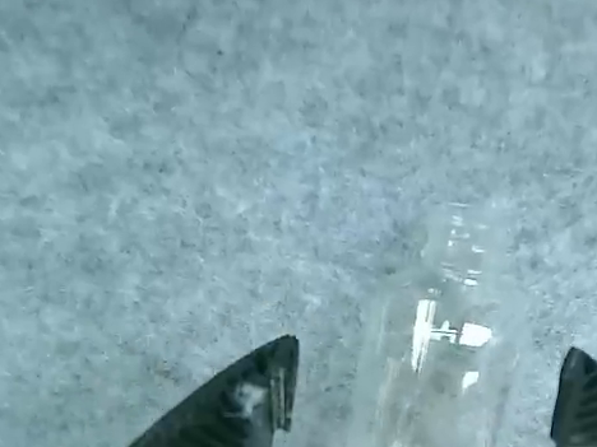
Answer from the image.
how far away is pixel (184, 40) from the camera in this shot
About 14.8 cm from the camera.

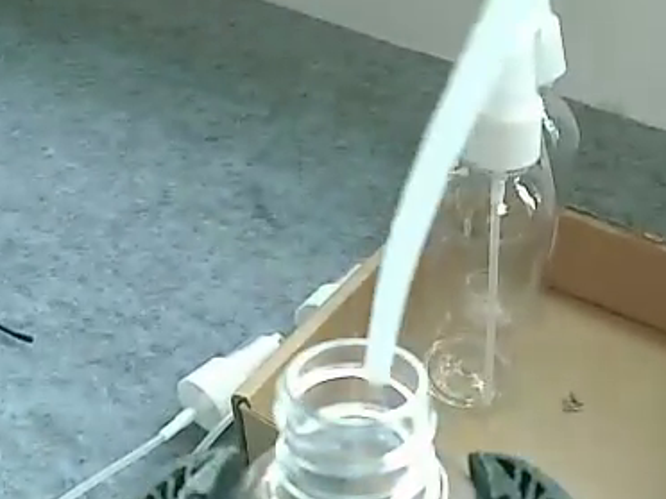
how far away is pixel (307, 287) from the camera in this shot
About 35.2 cm from the camera.

